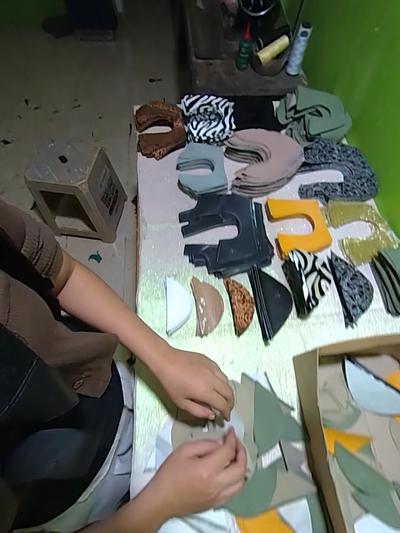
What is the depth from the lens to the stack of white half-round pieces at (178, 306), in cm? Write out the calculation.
Opposite edges: (168, 277), (170, 336)
Actual size parallel to the image plane ≈ 12.1 cm
Apparent size = √((170 - 168)² + (336 - 277)²) = 59 px
Focal length ≈ 270 px
Distance = focal length × actual size / apparent size = 270 × 12.1 / 59 = 55.4 cm
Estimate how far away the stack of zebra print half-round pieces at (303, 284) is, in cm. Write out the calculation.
Opposite edges: (290, 251), (310, 313)
Actual size parallel to the image plane ≈ 13.5 cm
Apparent size = √((310 - 290)² + (313 - 251)²) = 65 px
Distance = focal length × actual size / apparent size = 270 × 13.5 / 65 = 56.1 cm
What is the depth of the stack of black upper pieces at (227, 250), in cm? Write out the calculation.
Opposite edges: (183, 252), (273, 252)
Actual size parallel to the image plane ≈ 20.8 cm
Apparent size = 273 - 183 = 90 px
Distance = focal length × actual size / apparent size = 270 × 20.8 / 90 = 62.4 cm
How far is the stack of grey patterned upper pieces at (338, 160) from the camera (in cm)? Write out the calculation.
Opposite edges: (298, 188), (378, 188)
Actual size parallel to the image plane ≈ 20.6 cm
Apparent size = 378 - 298 = 80 px
Distance = focal length × actual size / apparent size = 270 × 20.6 / 80 = 69.5 cm
